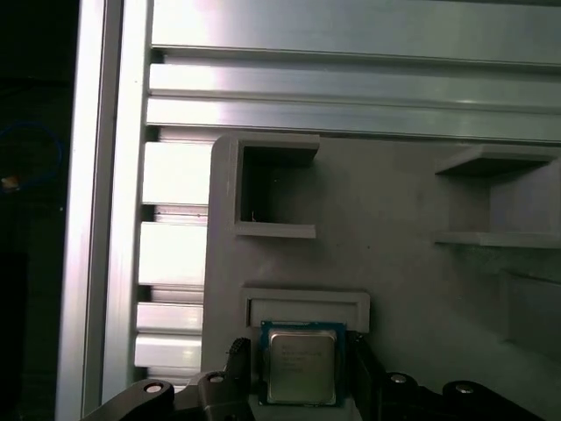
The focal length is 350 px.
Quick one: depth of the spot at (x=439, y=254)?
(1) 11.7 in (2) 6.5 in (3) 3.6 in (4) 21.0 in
(2) 6.5 in
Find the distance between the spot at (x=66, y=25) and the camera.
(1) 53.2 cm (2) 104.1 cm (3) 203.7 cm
(2) 104.1 cm
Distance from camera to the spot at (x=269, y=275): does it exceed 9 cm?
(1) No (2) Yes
(2) Yes
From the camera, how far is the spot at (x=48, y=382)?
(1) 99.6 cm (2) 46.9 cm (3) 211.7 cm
(1) 99.6 cm
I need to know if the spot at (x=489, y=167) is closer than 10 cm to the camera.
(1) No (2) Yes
(1) No
